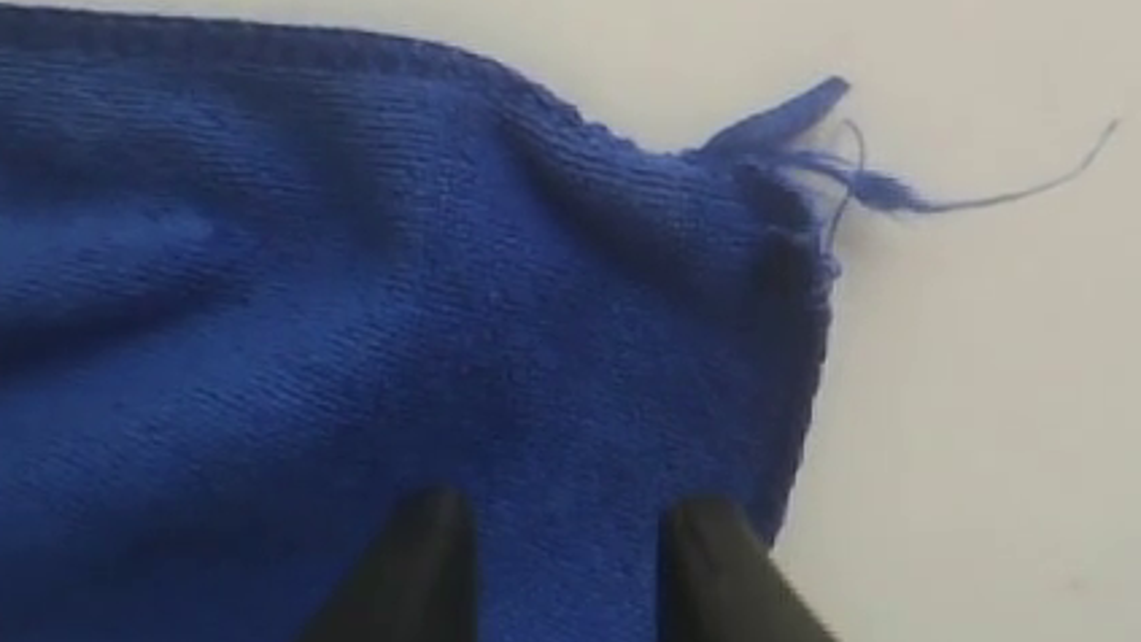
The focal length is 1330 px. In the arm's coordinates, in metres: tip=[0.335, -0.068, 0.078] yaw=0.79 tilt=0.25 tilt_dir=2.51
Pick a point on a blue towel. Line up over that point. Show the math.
Blue towel: pixel (98, 314)
Where the gripper would land: (566, 416)
Offset right in the picture ~ -0.065 m
Offset up in the picture ~ 0.013 m
Picture right, in the arm's axes = (cos(yaw), sin(yaw)) = (cos(0.79), sin(0.79)) = (0.704, 0.710)
Picture up, in the arm's axes = (-sin(yaw), cos(yaw)) = (-0.710, 0.704)
Move = offset right * picture right + offset up * picture up = -0.065 * (0.704, 0.710) + 0.013 * (-0.710, 0.704) = (-0.055, -0.037) m
Target = tip + move = (0.335, -0.068) + (-0.055, -0.037) = (0.280, -0.105) m
Length of the move = sqrt((-0.055)**2 + (-0.037)**2) = 0.066 m
Lined up to begin with (within 0.02 m)? 0.066 >= 0.02, so no
